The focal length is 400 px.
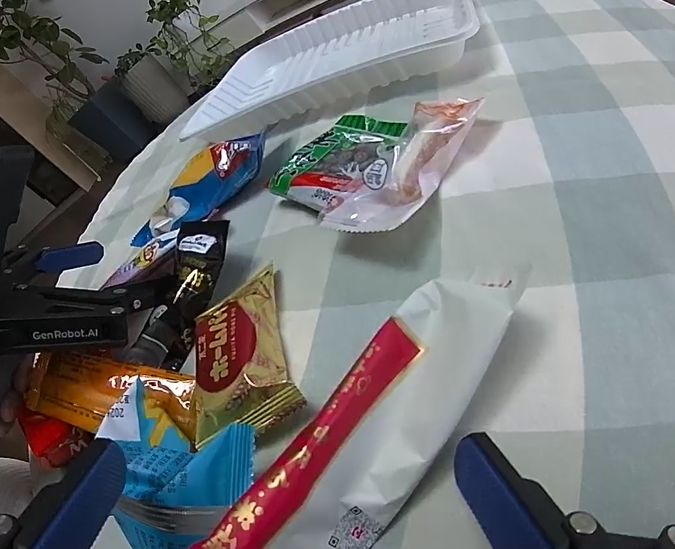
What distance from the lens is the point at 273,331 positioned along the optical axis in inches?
6.66

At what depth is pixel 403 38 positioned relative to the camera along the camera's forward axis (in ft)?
1.048

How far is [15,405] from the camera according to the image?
0.170 m

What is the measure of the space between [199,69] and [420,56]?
2061 millimetres

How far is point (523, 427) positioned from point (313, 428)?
65 mm

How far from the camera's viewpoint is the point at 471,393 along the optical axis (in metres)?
0.107

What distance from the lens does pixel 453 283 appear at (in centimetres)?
12.1

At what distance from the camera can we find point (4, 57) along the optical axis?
5.059 feet

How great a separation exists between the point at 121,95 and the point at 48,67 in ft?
1.970

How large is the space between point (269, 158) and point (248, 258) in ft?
0.327

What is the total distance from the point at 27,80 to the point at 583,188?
3.234m

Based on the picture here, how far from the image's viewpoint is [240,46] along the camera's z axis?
1828 millimetres

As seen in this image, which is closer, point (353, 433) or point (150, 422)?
point (353, 433)

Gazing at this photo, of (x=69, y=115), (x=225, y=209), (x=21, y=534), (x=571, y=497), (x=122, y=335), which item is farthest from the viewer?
(x=69, y=115)

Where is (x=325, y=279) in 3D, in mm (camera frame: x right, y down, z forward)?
(-6, 2, 185)

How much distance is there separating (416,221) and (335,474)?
0.117 meters

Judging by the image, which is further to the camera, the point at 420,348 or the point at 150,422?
the point at 150,422

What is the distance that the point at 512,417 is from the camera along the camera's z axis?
0.111m

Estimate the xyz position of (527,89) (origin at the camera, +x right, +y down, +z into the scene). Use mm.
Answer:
(115, -112, 203)

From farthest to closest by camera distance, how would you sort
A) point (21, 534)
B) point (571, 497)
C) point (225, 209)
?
1. point (225, 209)
2. point (571, 497)
3. point (21, 534)

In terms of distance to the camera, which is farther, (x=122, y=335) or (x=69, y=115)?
(x=69, y=115)

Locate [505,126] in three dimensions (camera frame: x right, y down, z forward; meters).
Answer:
(0.091, -0.080, 0.193)

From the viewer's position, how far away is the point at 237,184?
0.256 metres
